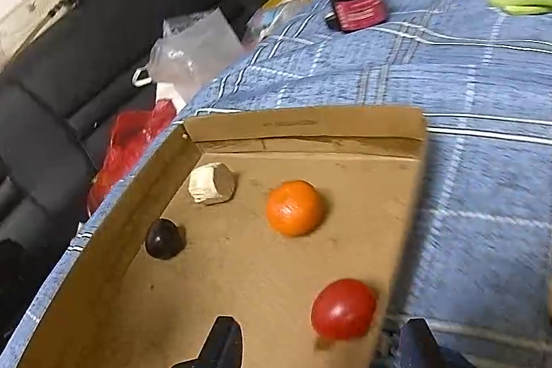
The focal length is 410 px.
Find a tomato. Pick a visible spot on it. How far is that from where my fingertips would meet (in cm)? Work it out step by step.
Where the fingertips would meet: at (321, 333), depth ≈ 12.9 cm
Tomato: at (343, 309), depth ≈ 18.2 cm
Forward = object depth - fingertip depth = 18.2 - 12.9 = 5.3 cm
Right of the fingertips ≈ 1.0 cm
Down from the fingertips ≈ 0.4 cm
Straight-line distance = √(forward² + right² + down²) = √(5.3² + 1.0² + 0.4²) = 5.4 cm
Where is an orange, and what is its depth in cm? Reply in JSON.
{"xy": [295, 208], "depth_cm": 23.5}
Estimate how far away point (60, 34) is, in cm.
86.6
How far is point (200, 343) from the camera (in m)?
0.219
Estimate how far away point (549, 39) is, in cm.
30.6
